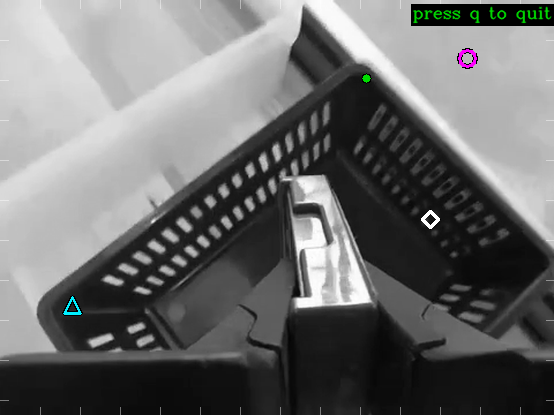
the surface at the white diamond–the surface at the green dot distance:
69 millimeters
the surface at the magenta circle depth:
978 millimeters
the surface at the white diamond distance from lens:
166 millimeters
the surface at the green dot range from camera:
145 millimeters
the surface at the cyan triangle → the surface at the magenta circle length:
1116 millimeters
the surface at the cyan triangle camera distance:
133 millimeters
